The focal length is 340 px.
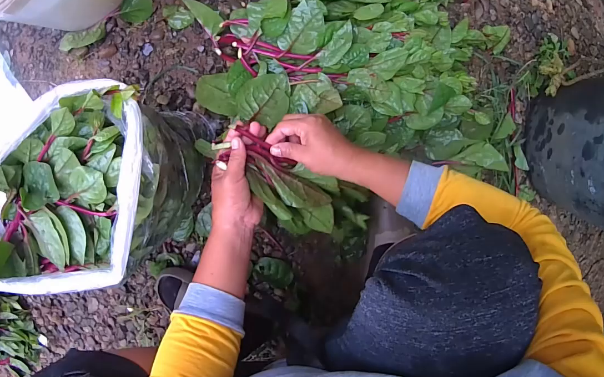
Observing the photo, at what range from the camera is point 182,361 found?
319mm

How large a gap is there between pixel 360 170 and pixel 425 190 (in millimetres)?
84

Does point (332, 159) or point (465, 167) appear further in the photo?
point (465, 167)

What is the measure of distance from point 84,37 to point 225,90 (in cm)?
30.3

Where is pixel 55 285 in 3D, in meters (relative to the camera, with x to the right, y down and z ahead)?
(-0.288, 0.129, 0.321)

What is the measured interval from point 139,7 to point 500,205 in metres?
0.647

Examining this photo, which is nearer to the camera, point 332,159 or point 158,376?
point 158,376

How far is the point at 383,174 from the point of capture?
40.8cm

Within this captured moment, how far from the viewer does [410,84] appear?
52.1cm

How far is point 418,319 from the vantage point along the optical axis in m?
0.211

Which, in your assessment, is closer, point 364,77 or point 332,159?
point 332,159

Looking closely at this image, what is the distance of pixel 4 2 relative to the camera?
0.244 m

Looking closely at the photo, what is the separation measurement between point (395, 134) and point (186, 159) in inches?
13.45

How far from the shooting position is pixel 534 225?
11.88 inches

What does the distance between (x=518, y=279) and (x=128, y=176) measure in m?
0.359

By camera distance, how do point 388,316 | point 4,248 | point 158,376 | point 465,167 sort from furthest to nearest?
point 465,167
point 4,248
point 158,376
point 388,316

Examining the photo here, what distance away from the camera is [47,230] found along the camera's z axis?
0.357 metres

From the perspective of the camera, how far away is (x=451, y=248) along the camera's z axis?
9.05 inches

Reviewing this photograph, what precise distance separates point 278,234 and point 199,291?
26.1 cm

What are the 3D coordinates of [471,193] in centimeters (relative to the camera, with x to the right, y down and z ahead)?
(18.6, 0.9, 33.9)

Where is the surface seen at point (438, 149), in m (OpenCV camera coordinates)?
(0.259, -0.066, 0.601)

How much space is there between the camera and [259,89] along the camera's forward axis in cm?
47.9

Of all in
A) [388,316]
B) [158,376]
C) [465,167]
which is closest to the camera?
[388,316]
